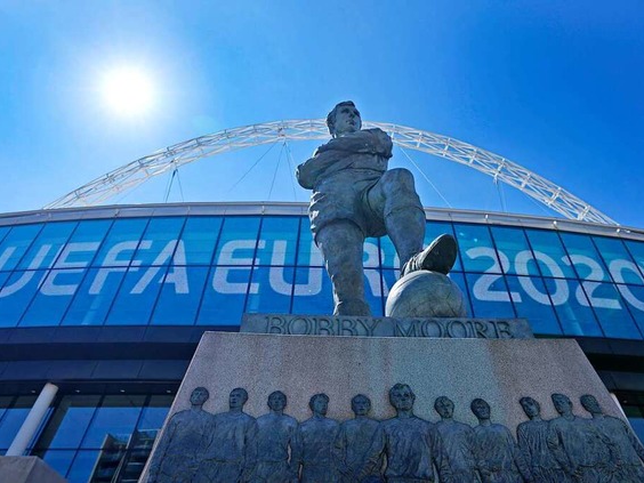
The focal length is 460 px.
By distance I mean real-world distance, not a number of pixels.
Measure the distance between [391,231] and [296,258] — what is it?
16291mm

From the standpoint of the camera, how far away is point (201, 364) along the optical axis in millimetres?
3339

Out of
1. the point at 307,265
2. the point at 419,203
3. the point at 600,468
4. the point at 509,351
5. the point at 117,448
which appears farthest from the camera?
the point at 307,265

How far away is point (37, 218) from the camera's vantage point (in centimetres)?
2392

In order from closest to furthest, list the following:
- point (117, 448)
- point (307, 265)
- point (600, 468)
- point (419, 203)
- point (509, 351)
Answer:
point (600, 468)
point (509, 351)
point (419, 203)
point (117, 448)
point (307, 265)

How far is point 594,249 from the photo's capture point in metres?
22.8

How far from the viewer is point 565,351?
11.2 feet

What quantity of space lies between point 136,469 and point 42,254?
465 inches

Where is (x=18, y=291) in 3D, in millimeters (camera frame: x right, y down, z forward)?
(-13074, 2164, 20229)

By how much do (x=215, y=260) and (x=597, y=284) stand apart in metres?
17.3

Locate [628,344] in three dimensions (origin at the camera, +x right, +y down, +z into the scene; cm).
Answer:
(1242, 416, 1867)

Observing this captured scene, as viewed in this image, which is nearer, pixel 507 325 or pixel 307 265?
pixel 507 325

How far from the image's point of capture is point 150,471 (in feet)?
9.21

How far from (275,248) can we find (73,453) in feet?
35.8

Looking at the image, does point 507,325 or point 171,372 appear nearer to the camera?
point 507,325

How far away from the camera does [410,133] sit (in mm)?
41714

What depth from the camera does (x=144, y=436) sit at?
1668 centimetres

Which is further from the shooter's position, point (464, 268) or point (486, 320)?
point (464, 268)

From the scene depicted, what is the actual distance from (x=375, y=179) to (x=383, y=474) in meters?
3.38

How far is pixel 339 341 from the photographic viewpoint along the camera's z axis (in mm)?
3462

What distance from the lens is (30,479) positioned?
3.85m

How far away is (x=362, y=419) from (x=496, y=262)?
20.0 meters

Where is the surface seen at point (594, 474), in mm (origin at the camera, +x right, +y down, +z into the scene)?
(1627, 1391, 2757)
